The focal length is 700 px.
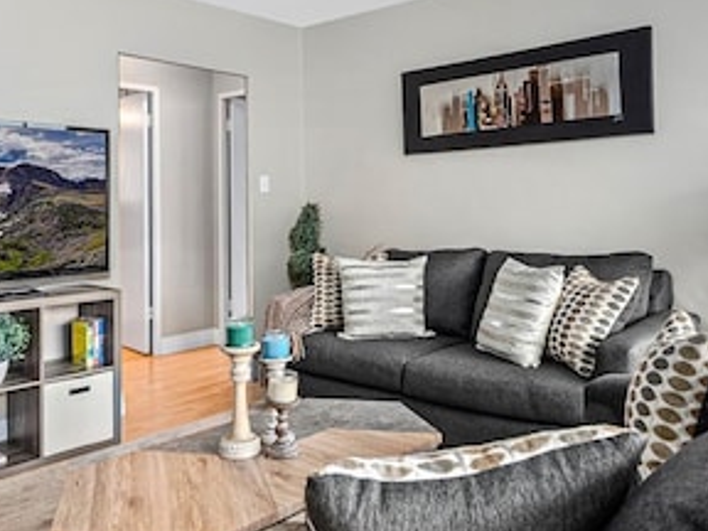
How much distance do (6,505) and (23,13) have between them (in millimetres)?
2318

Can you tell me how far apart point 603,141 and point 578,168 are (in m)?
0.20

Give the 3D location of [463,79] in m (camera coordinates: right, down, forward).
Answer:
(0.67, -1.13, 4.13)

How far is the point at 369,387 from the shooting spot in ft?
11.3

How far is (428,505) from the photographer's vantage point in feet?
2.96

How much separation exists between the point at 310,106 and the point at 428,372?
2606mm

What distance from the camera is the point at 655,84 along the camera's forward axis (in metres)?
3.34

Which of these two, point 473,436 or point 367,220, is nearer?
point 473,436

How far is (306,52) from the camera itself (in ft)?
16.6

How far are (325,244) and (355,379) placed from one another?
1768mm

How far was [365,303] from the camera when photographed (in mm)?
3677

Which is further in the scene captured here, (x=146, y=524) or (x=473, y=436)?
(x=473, y=436)

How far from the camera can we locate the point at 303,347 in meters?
3.73

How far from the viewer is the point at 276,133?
4.98 metres

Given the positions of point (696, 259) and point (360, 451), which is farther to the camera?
point (696, 259)

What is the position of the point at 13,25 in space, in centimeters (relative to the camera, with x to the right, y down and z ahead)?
(-171, -122, 354)

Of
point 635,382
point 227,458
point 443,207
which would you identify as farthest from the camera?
point 443,207

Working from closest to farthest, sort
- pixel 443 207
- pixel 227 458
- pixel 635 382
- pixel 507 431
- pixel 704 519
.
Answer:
1. pixel 704 519
2. pixel 635 382
3. pixel 227 458
4. pixel 507 431
5. pixel 443 207

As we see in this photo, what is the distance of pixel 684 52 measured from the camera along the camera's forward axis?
322 centimetres

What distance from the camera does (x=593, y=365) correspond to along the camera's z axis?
9.44 ft

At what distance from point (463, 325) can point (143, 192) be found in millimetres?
3060

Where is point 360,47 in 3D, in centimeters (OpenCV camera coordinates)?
(5, -151, 470)

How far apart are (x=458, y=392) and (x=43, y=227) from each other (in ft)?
7.26
